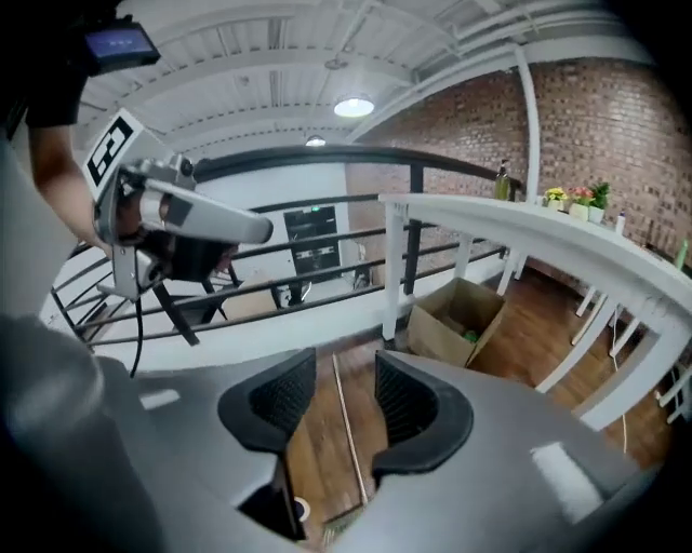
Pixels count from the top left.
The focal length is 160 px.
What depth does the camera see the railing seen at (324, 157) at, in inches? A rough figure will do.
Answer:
The railing seen at (324, 157) sits about 22 in away.
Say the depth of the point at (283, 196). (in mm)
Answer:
It's 4783 mm away.
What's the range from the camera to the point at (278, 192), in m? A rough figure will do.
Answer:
It's about 4.68 m away.
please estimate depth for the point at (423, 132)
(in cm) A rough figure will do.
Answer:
The camera is 199 cm from the point at (423, 132).
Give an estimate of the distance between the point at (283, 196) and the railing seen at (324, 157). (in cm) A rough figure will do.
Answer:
I'd say 506 cm.
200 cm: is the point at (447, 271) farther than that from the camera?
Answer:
no
